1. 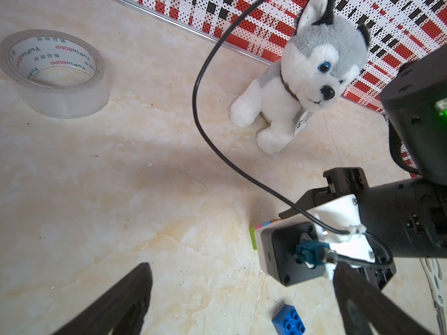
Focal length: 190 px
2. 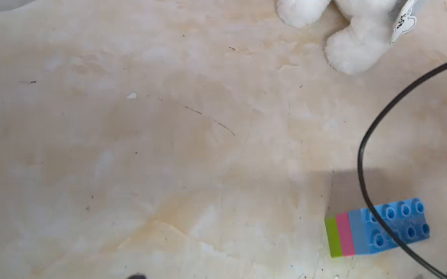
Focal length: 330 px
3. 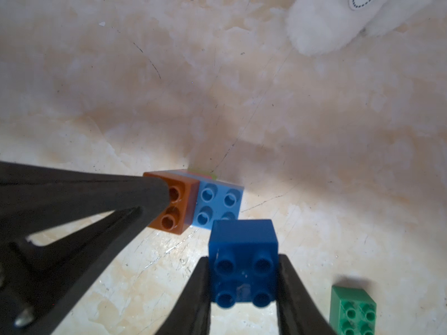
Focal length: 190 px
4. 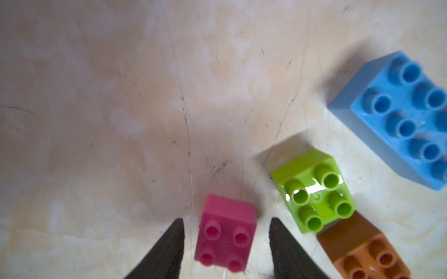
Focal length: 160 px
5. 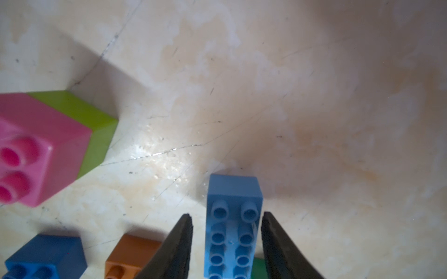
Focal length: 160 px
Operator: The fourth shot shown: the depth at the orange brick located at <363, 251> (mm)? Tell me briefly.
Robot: About 87 mm from the camera.
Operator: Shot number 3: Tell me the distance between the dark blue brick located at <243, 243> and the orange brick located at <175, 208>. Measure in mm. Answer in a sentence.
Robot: That's roughly 53 mm.
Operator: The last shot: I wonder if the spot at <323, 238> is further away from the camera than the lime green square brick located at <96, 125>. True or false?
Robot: true
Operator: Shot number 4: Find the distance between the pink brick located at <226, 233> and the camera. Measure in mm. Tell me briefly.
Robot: 87 mm or so.
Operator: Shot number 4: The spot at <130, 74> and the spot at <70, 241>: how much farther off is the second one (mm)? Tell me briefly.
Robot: 21 mm farther.
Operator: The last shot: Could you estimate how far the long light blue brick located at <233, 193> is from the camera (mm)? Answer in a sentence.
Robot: It's roughly 87 mm from the lens.
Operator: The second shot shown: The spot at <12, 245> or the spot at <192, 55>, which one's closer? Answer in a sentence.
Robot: The spot at <12, 245> is closest.
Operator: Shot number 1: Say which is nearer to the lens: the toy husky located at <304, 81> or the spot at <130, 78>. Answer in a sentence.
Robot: The toy husky located at <304, 81> sits closer.
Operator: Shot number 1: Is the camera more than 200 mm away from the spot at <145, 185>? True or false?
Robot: true
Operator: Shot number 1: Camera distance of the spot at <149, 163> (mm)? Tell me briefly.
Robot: 286 mm from the camera.
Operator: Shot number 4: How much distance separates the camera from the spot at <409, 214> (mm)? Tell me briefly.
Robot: About 102 mm.
